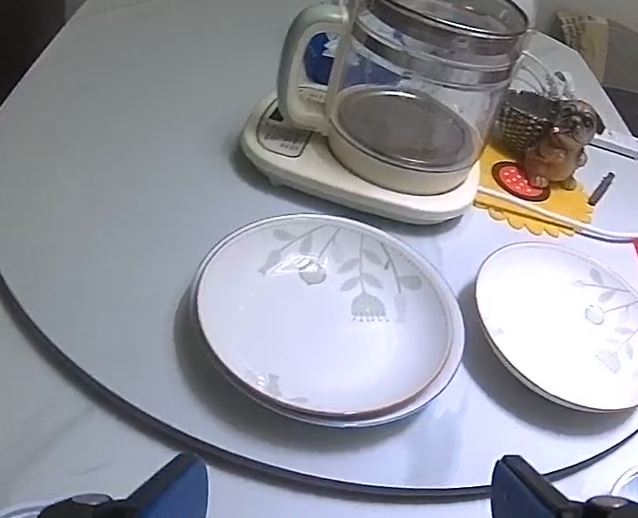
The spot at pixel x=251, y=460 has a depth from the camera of 42 centimeters.
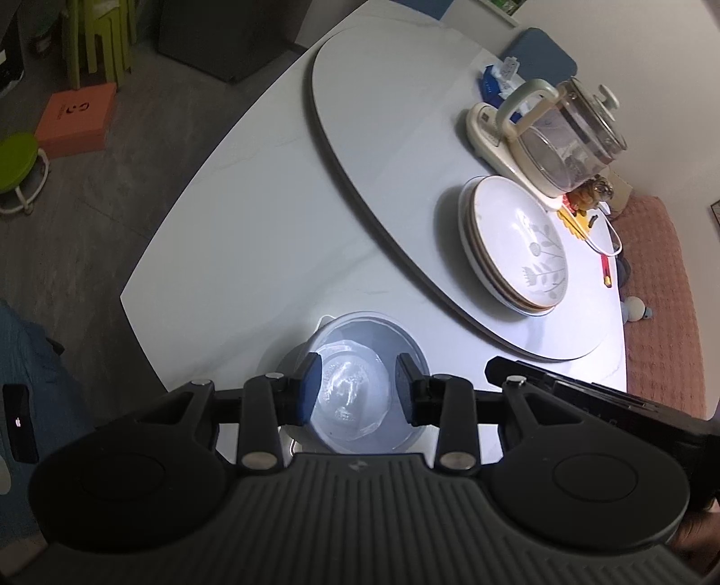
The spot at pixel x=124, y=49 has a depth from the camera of 91 centimeters.
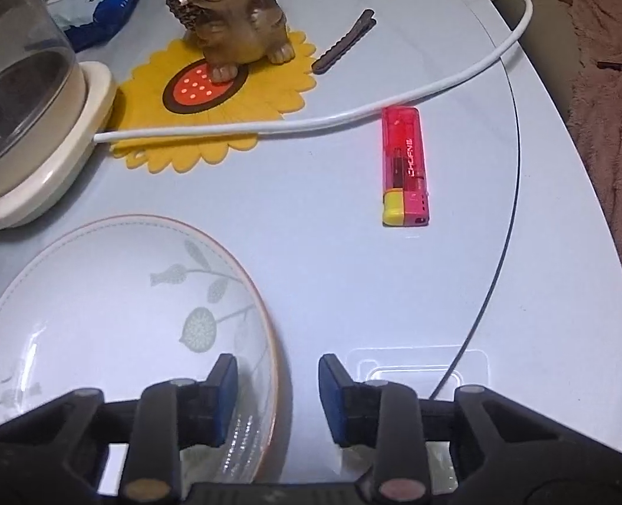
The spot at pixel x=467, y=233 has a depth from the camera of 22 centimeters.
